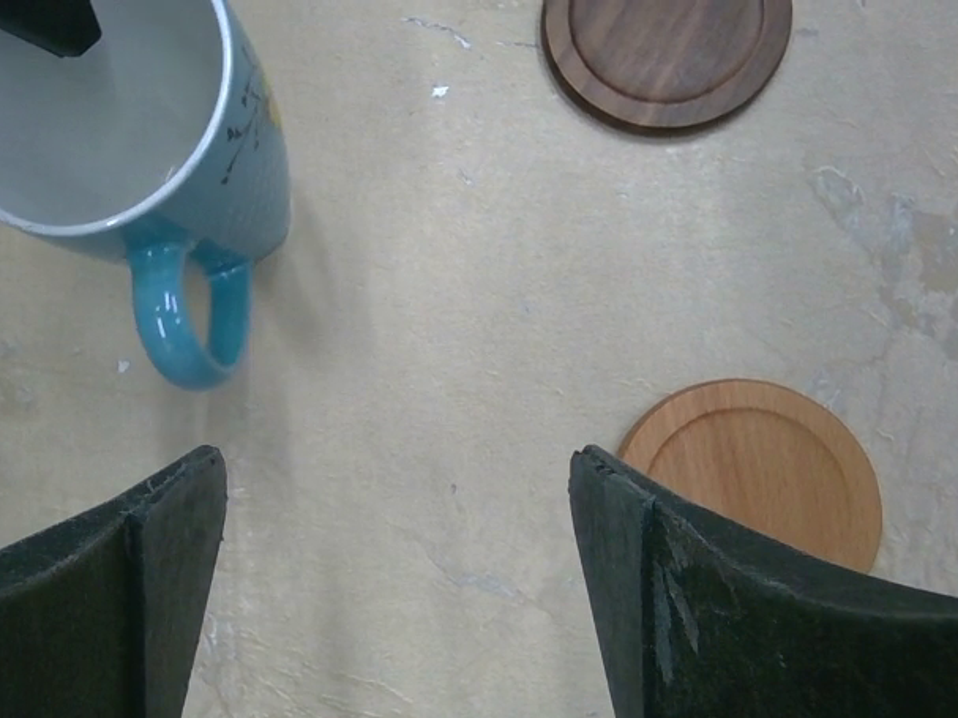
In the camera image, does the light blue cup fail to be on the gripper's left?
No

Suppose the light blue cup gets bumped rightward in the photo. Does that move it toward the centre?
Yes

